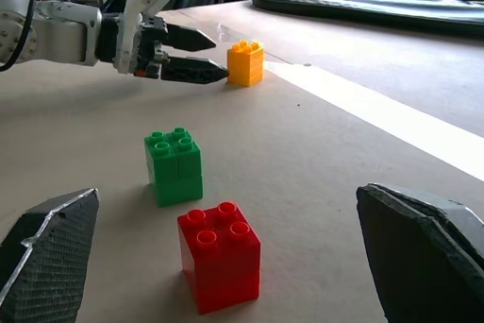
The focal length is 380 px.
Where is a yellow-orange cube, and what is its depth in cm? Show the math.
Pixel: (245, 55)
Edges: (227, 62), (263, 62)
Size in the image = 263 - 227 = 36 px
Real size ≈ 4.0 cm
Depth = focal length · real size / size in the image = 380 · 4.0 / 36 = 42.2 cm
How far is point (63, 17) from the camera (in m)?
0.365
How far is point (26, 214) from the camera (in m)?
0.077
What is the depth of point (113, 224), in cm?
24.2
